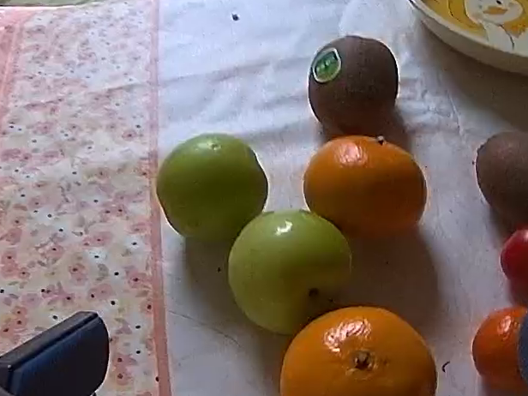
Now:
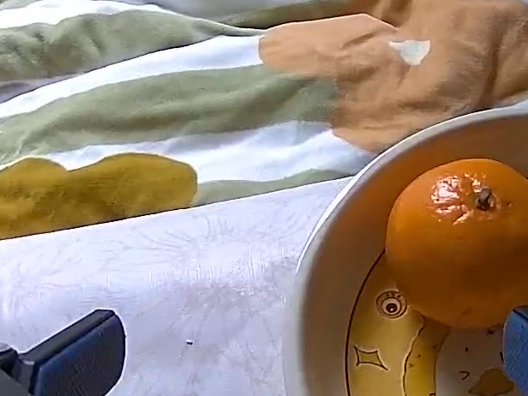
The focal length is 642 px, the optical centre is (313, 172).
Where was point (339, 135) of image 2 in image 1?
out of view
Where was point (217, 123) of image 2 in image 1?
out of view
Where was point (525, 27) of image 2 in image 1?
out of view
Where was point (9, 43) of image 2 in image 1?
out of view
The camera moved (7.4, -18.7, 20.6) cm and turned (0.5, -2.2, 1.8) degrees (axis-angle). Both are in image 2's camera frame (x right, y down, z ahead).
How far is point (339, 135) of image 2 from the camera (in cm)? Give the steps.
Match in image 1: out of view, so can't triangulate
Depth ≈ 53.7 cm
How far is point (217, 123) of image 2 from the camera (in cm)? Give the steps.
Match in image 1: out of view, so can't triangulate
Depth ≈ 55.6 cm
